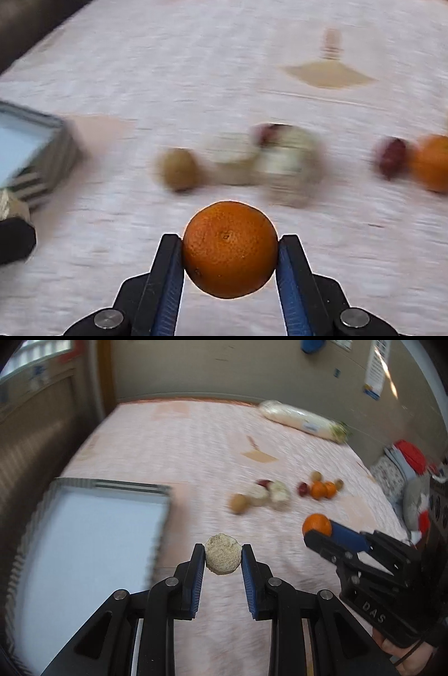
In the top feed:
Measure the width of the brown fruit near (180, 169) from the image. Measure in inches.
~1.0 in
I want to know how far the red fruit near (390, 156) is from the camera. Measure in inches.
~8.2 in
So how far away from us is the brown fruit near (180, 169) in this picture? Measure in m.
~0.228 m
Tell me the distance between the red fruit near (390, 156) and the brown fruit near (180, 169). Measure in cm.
~12.7 cm
